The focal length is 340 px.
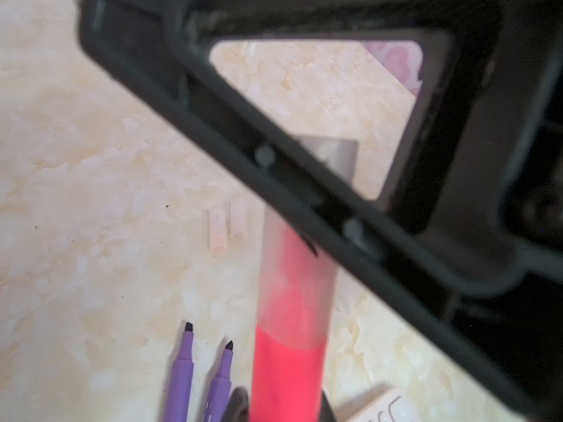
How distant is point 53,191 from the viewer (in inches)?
10.64

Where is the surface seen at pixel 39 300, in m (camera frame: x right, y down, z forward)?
(-0.166, 0.058, 0.230)

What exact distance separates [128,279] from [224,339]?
0.282 feet

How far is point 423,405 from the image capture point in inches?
12.09

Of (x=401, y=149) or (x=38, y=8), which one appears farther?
(x=38, y=8)

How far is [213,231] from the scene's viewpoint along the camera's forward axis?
1.001 ft

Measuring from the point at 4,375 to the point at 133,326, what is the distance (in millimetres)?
76

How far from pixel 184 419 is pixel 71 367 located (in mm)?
80

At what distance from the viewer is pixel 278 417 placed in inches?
2.59

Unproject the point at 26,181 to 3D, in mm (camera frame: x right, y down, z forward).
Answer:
(-203, -22, 266)

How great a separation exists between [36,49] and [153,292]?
0.263 meters

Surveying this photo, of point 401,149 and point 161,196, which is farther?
point 161,196

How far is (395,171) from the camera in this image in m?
0.077

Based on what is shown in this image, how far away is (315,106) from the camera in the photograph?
47.2 cm

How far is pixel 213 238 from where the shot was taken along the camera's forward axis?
11.83 inches

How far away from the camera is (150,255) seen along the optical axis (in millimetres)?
276

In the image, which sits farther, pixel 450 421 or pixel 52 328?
pixel 450 421
